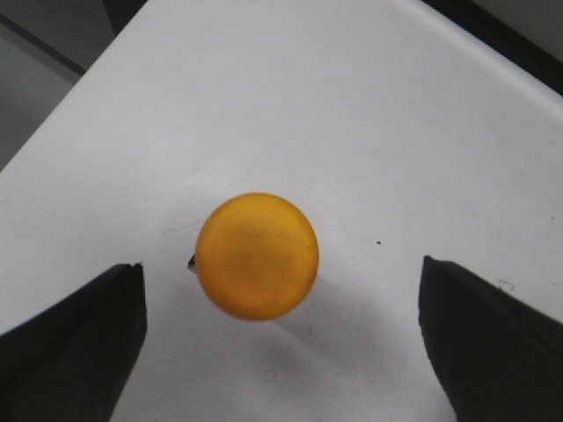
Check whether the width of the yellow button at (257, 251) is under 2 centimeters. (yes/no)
no
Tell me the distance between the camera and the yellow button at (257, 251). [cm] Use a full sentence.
The camera's distance to the yellow button at (257, 251) comes out to 13.2 centimeters.
